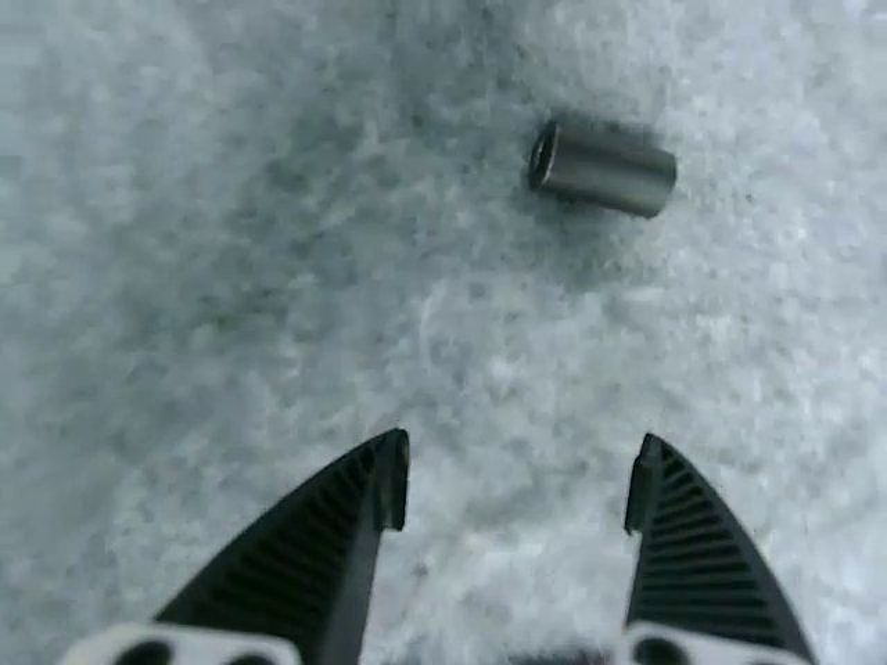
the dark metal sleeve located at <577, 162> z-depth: 0.15m
